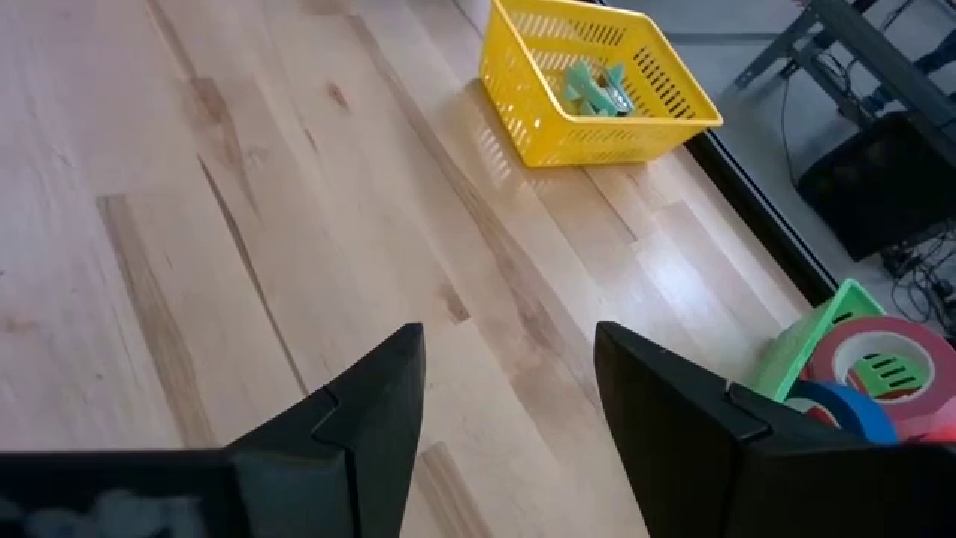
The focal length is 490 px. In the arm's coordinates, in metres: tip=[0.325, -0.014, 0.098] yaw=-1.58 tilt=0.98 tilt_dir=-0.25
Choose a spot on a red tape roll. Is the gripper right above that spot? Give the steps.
Red tape roll: at (920, 411)
Spot straight below the gripper: (406, 454)
Gap right in the image: about 0.246 m
Gap up in the image: about 0.028 m
Image right, in the arm's axes = (cos(yaw), sin(yaw)) = (cos(-1.58), sin(-1.58)) = (-0.009, -1.000)
Image up, in the arm's axes = (-sin(yaw), cos(yaw)) = (1.000, -0.009)
Move = gap right * image right + gap up * image up = 0.246 * (-0.009, -1.000) + 0.028 * (1.000, -0.009) = (0.026, -0.246) m
Goal = tip + move = (0.325, -0.014) + (0.026, -0.246) = (0.351, -0.260) m
Length of the move = sqrt(0.026^2 + (-0.246)^2) = 0.247 m
Lined up (within 0.02 m)? 0.247 >= 0.02, so no
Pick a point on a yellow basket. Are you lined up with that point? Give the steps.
Yellow basket: at (545, 35)
Spot straight below the gripper: (406, 454)
Gap right in the image: about 0.069 m
Gap up in the image: about 0.285 m
Image right, in the arm's axes = (cos(yaw), sin(yaw)) = (cos(-1.58), sin(-1.58)) = (-0.009, -1.000)
Image up, in the arm's axes = (-sin(yaw), cos(yaw)) = (1.000, -0.009)
Move = gap right * image right + gap up * image up = 0.069 * (-0.009, -1.000) + 0.285 * (1.000, -0.009) = (0.284, -0.072) m
Goal = tip + move = (0.325, -0.014) + (0.284, -0.072) = (0.609, -0.086) m
Length of the move = sqrt(0.284^2 + (-0.072)^2) = 0.293 m
Lined up (within 0.02 m)? 0.293 >= 0.02, so no
